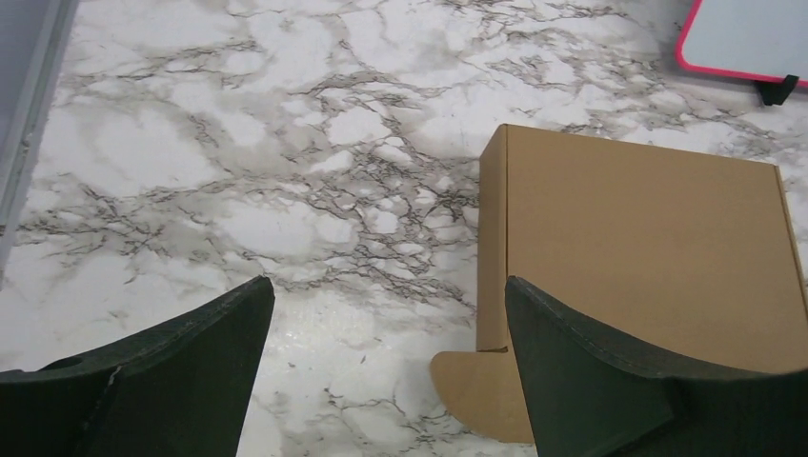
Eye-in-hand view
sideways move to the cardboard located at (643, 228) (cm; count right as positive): +19.7
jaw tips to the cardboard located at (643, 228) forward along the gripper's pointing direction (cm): 13.1
